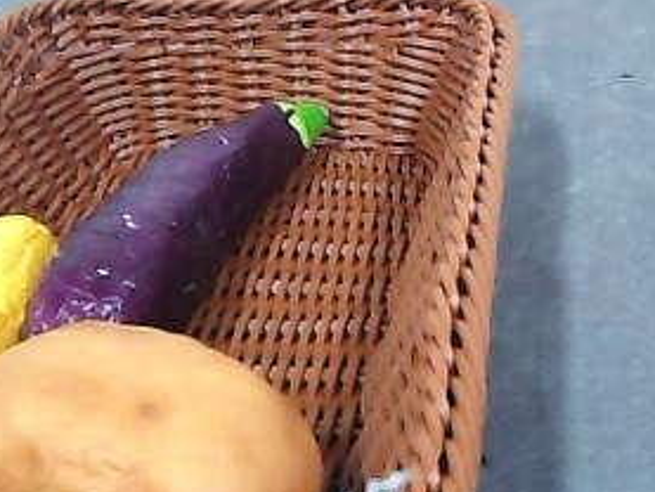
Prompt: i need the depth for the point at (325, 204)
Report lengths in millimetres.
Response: about 381 mm

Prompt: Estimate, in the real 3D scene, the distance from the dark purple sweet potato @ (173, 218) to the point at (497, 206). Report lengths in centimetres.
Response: about 9.2 cm

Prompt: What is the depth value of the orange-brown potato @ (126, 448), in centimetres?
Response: about 20.7 cm

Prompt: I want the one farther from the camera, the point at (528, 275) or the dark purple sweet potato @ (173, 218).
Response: the point at (528, 275)

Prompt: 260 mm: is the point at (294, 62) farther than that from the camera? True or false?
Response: true

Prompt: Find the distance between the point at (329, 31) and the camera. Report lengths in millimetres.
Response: about 405 mm

